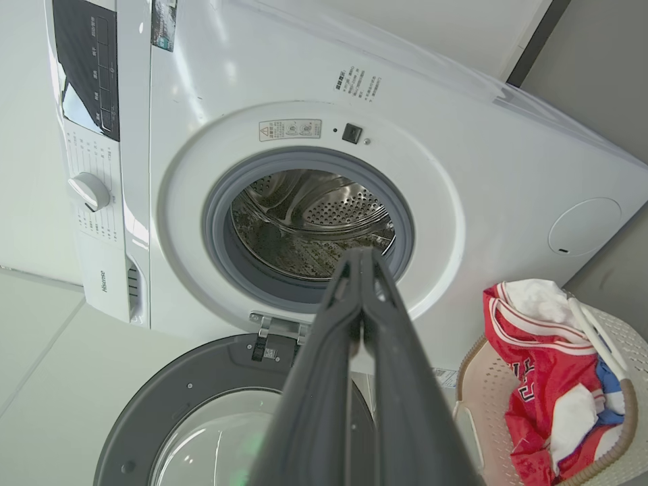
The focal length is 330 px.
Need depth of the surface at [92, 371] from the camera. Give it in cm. 127.2cm
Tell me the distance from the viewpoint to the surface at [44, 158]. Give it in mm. 1145mm
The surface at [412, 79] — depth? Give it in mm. 364mm
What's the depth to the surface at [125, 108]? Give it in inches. 16.6in
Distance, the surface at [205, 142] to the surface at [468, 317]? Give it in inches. 21.1in
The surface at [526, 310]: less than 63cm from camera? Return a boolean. true
